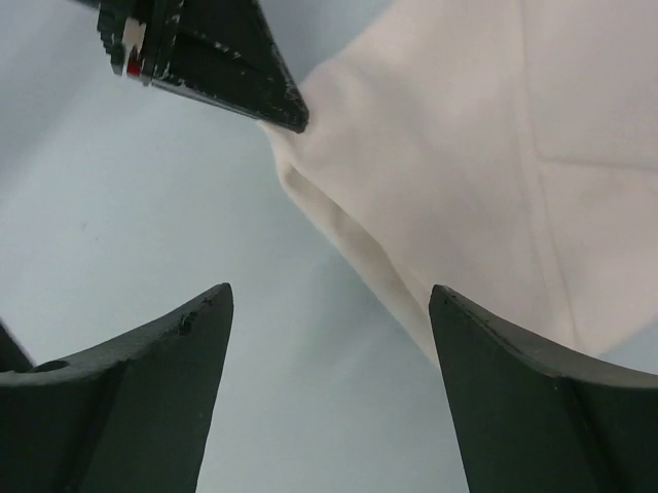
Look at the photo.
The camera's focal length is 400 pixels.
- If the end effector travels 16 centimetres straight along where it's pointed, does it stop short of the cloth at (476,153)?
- no
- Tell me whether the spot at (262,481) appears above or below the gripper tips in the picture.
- In the picture, the spot at (262,481) is below the gripper tips.
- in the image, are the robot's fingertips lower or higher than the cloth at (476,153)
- In the image, the robot's fingertips appear lower than the cloth at (476,153).
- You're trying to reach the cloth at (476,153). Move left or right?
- Right, as far as I can tell.
